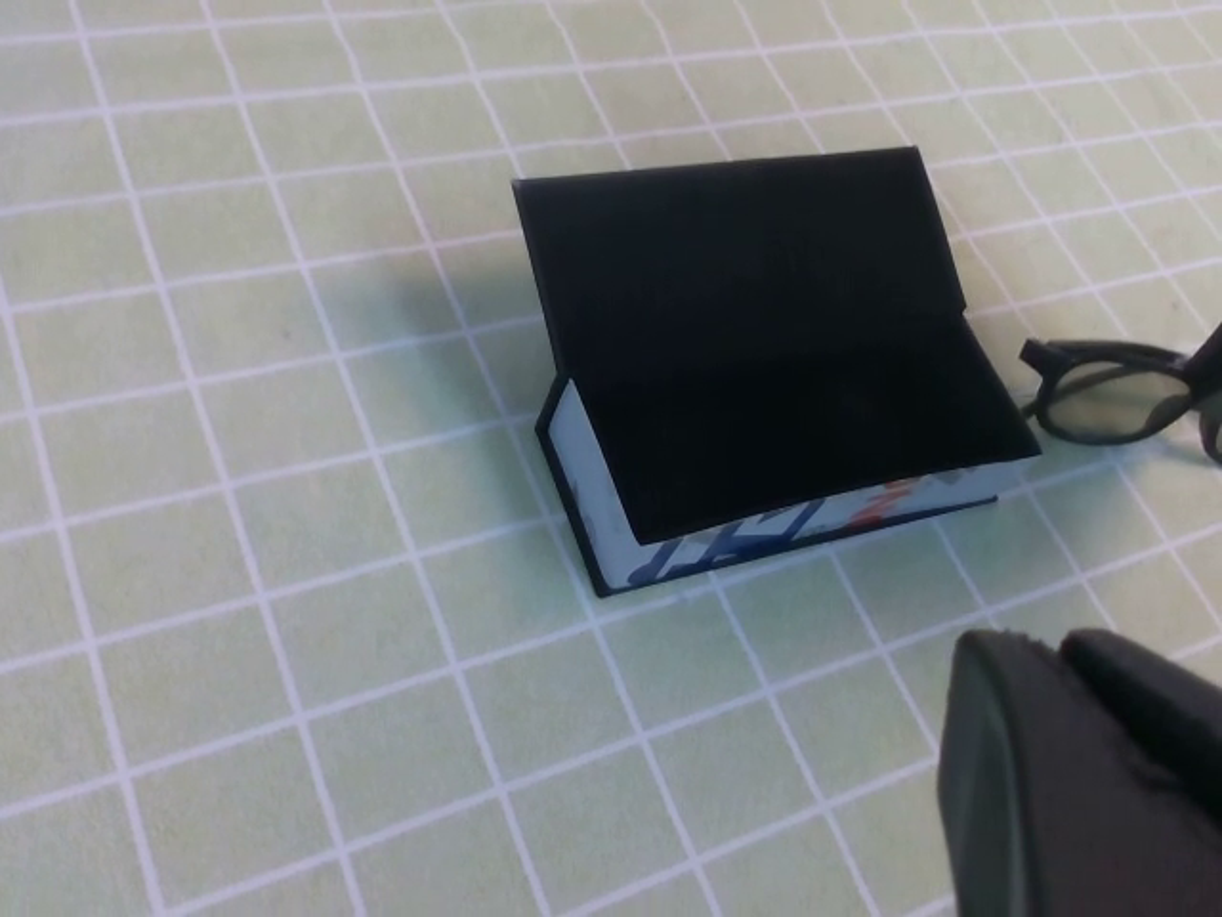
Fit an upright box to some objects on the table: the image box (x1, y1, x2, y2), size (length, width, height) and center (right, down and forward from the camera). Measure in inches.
black box: [514, 147, 1039, 596]; [6.1, 4.9, 2.4]; [2.1, -1.3, 15.7] in

